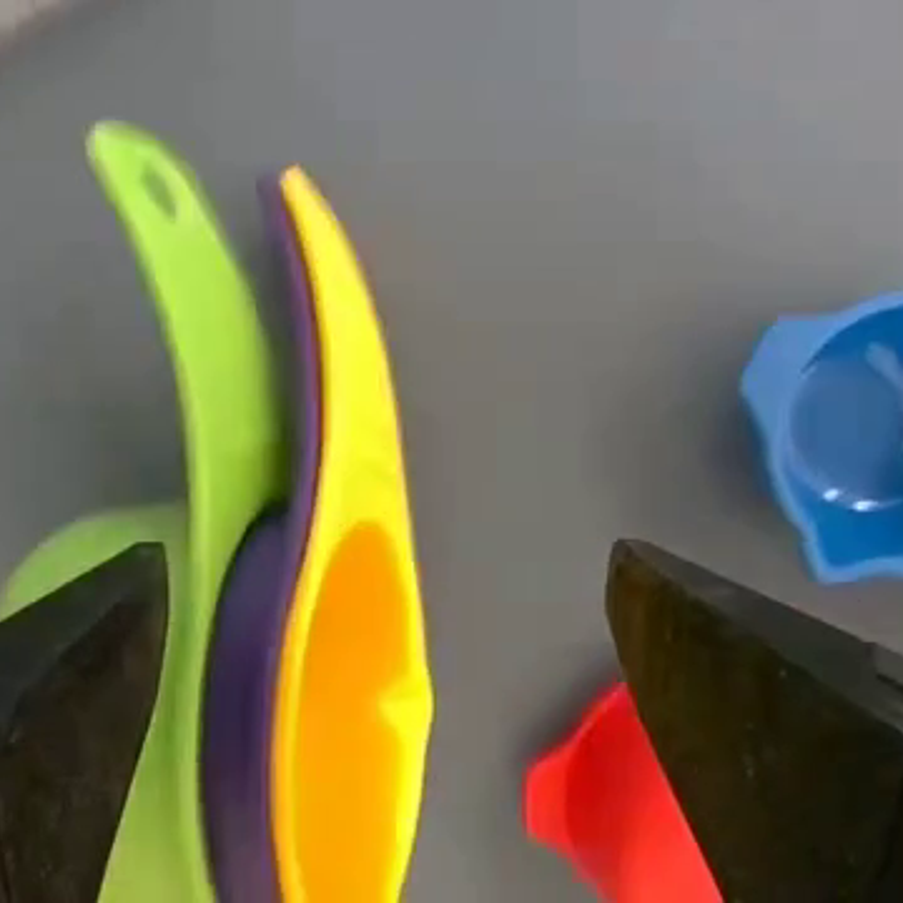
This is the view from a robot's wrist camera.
The in-plane displacement between the gripper axis and the green cup at column 201, row 477 amounts to 3.2 cm to the left and 0.7 cm up.
The in-plane displacement between the gripper axis and the purple cup at column 297, row 510 amounts to 1.7 cm to the left and 0.0 cm up.
The in-plane displacement between the gripper axis and the yellow cup at column 349, row 603 amounts to 0.8 cm to the left and 1.9 cm down.
The approach depth from the fingertips to the purple cup at column 297, row 510 is about 2.6 cm.
The along-axis distance from the fingertips to the yellow cup at column 349, row 603 works out to 3.0 cm.
Projected onto the approach axis, the distance from the fingertips to the green cup at column 201, row 477 comes to 2.3 cm.
